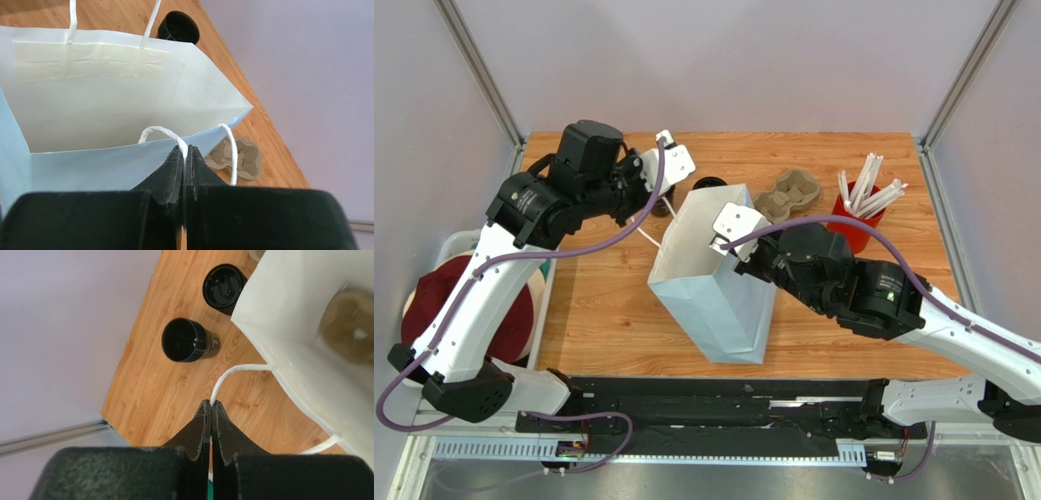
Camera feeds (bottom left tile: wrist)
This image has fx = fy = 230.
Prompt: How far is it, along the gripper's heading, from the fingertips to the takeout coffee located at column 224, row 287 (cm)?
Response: 36.0 centimetres ahead.

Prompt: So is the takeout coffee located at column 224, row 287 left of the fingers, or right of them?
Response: I'm going with right.

